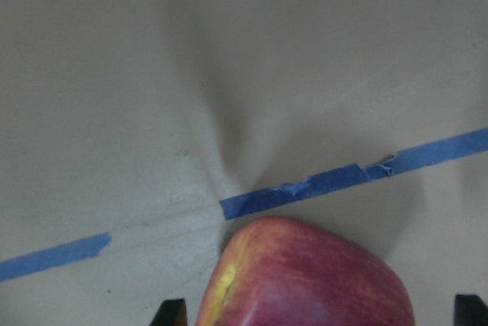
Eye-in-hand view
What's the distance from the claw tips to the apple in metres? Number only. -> 0.024
